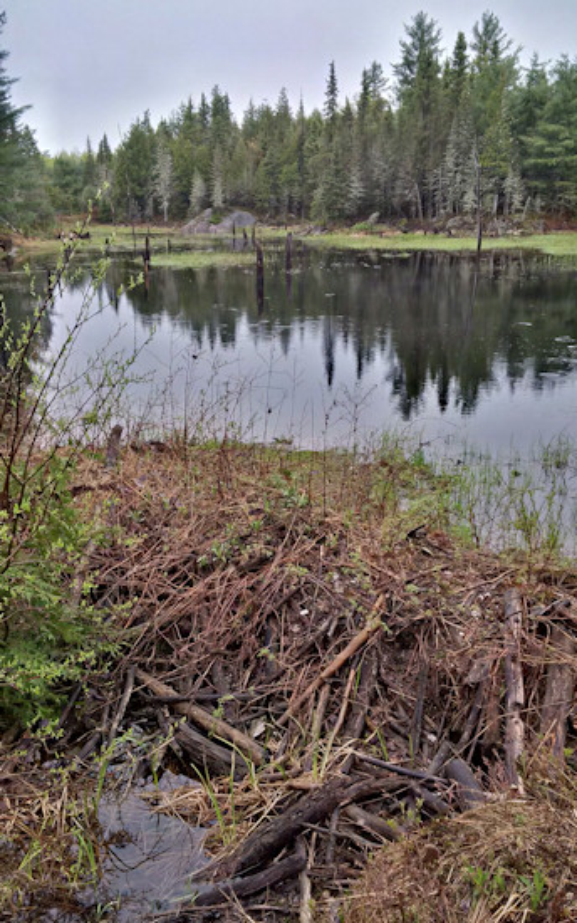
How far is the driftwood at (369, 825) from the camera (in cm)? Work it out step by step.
Edges: (345, 809), (400, 835)
True span ≈ 23.4 cm
Span in the image = √((400 - 345)² + (835 - 809)²) = 61 px
Focal length ≈ 670 px
Depth = focal length × true span / span in the image = 670 × 23.4 / 61 = 257.0 cm
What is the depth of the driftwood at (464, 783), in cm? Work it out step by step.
Edges: (451, 758), (475, 806)
True span ≈ 21.4 cm
Span in the image = √((475 - 451)² + (806 - 758)²) = 54 px
Depth = focal length × true span / span in the image = 670 × 21.4 / 54 = 265.5 cm
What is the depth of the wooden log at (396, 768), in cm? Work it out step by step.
Edges: (356, 756), (436, 780)
True span ≈ 34.0 cm
Span in the image = √((436 - 356)² + (780 - 756)²) = 84 px
Depth = focal length × true span / span in the image = 670 × 34.0 / 84 = 271.2 cm
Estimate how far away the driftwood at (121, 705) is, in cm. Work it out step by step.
Edges: (134, 666), (110, 744)
True span ≈ 40.1 cm
Span in the image = √((134 - 110)² + (744 - 666)²) = 82 px
Depth = focal length × true span / span in the image = 670 × 40.1 / 82 = 327.6 cm
